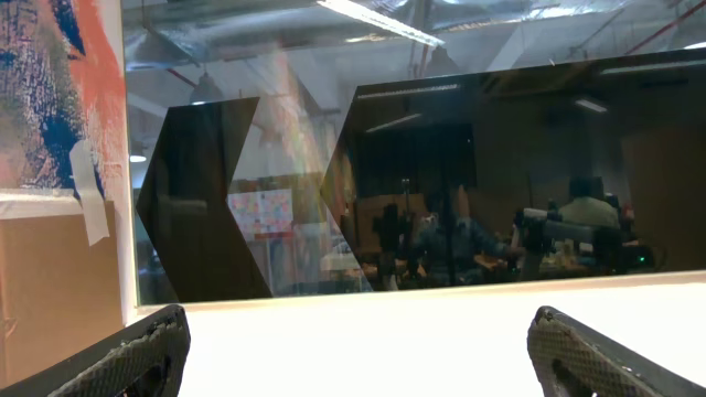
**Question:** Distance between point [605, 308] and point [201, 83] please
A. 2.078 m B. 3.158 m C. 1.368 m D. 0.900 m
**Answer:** D. 0.900 m

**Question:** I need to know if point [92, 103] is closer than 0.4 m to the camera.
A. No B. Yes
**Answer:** A. No

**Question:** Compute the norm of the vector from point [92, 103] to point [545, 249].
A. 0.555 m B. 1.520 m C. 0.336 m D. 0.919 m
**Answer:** D. 0.919 m

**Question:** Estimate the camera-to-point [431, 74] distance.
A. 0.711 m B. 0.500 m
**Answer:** A. 0.711 m

